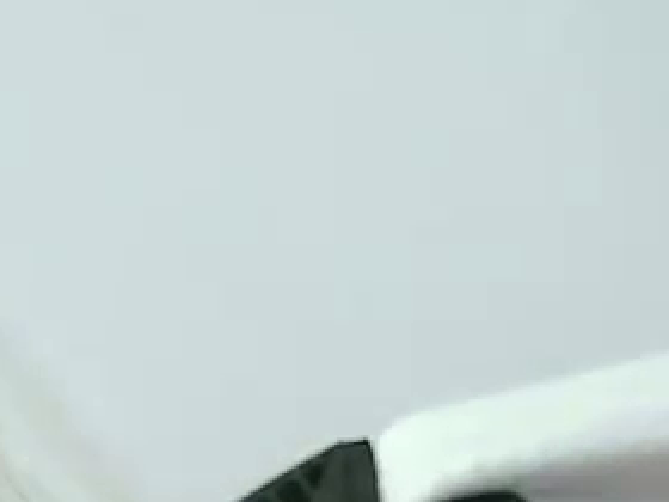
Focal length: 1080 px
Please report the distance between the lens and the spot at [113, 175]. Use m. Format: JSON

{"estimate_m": 0.522}

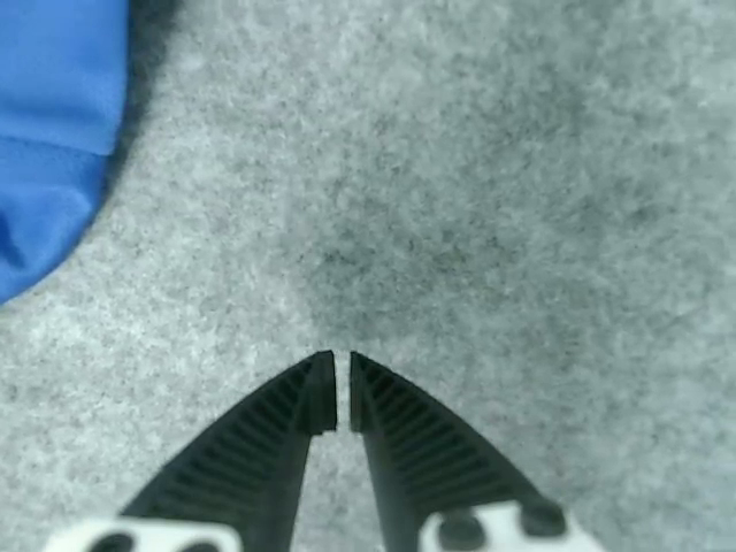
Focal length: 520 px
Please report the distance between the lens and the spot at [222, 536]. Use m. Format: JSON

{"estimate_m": 0.074}

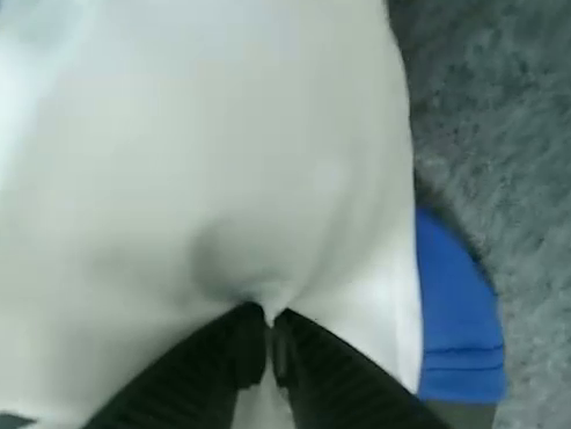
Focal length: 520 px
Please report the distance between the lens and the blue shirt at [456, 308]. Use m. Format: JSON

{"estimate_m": 0.153}

